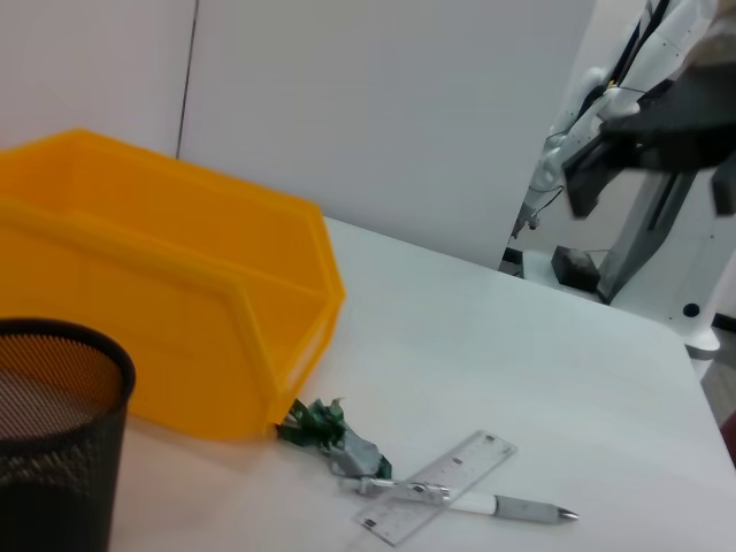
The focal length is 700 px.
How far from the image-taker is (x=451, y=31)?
715 millimetres

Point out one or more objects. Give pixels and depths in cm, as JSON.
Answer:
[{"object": "bin", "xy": [174, 334], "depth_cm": 38.0}]

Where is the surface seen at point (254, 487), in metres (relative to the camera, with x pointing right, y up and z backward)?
(-0.059, -0.117, -0.395)

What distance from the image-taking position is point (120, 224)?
0.504 m

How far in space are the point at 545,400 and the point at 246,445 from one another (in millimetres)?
250

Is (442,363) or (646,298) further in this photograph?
(646,298)

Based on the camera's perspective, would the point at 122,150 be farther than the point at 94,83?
No

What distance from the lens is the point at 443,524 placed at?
1.328 ft

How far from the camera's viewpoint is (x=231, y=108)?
2.649 ft

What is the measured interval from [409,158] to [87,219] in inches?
15.02

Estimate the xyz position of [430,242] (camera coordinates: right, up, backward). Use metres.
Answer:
(0.082, 0.043, -0.815)

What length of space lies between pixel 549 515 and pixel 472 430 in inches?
3.30

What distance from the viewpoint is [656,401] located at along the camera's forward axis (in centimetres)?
59.6

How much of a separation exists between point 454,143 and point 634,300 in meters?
1.416

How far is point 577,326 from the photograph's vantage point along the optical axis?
2.256 ft

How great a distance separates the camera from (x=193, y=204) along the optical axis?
1.591 feet

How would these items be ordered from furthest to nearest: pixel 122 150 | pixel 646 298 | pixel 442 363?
1. pixel 646 298
2. pixel 442 363
3. pixel 122 150

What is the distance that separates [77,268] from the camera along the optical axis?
373mm
